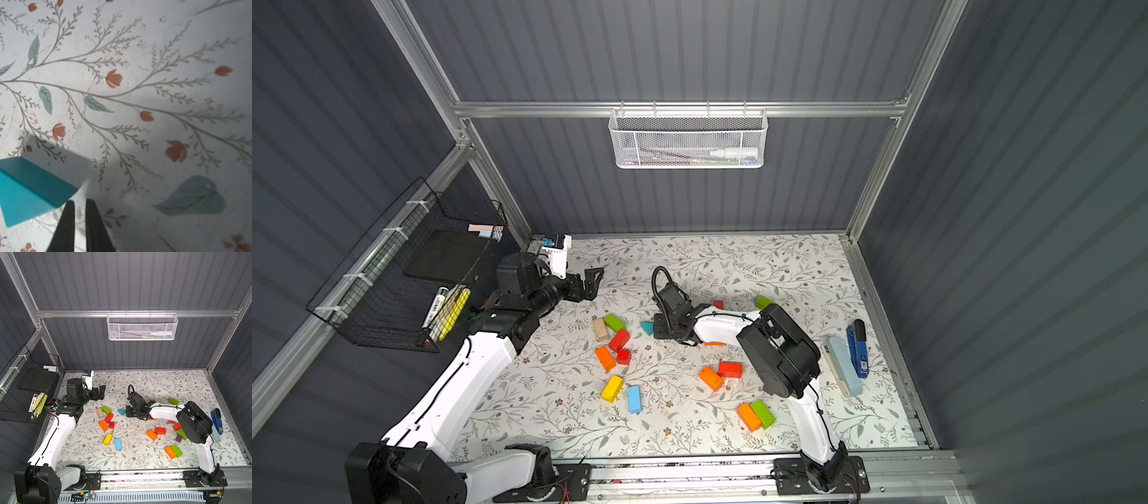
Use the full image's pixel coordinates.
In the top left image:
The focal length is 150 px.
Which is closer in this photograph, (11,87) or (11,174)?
(11,174)

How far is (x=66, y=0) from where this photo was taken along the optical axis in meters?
0.11

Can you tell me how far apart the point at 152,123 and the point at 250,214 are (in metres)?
0.06

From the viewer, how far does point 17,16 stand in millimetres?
117

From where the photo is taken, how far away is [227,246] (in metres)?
0.10

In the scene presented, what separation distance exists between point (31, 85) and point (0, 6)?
87 mm

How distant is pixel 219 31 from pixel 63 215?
12.6 cm

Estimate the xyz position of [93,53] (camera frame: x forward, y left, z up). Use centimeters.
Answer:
(10.9, 2.4, 5.0)

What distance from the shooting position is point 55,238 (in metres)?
0.06

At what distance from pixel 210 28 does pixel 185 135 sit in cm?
5.8

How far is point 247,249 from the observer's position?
0.321 feet

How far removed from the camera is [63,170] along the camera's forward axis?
10.7 centimetres

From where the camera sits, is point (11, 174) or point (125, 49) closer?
point (11, 174)

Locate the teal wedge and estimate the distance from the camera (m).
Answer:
(30, 186), 0.080 m

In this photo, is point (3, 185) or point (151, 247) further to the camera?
point (151, 247)

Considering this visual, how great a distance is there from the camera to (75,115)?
108 mm

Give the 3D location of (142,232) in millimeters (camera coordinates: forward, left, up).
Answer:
(102, -8, -60)

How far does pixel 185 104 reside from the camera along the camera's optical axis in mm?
103
